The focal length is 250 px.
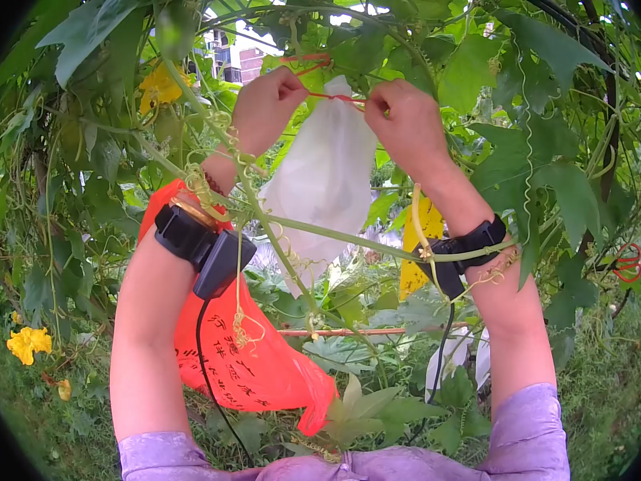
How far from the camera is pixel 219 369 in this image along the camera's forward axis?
13.15 inches

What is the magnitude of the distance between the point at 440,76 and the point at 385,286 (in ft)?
1.237

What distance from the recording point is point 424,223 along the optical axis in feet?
1.038

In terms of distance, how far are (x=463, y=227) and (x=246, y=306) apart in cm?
24.2

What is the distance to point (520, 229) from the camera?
19.0 centimetres

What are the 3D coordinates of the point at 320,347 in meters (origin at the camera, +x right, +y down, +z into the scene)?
(-0.005, 0.441, 0.950)

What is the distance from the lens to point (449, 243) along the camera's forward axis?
8.83 inches

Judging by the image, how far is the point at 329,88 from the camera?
0.775ft

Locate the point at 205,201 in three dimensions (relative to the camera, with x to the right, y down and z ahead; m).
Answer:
(-0.076, -0.025, 0.149)

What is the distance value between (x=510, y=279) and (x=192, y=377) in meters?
0.487

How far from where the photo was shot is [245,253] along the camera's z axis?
0.675 feet

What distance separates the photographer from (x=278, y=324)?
668mm

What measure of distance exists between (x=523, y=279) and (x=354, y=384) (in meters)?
0.278

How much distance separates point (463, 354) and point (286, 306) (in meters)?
0.532

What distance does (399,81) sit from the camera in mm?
201

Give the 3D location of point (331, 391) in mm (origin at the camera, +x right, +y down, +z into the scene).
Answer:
(12, 200, 284)

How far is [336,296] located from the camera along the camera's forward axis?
60.8 centimetres
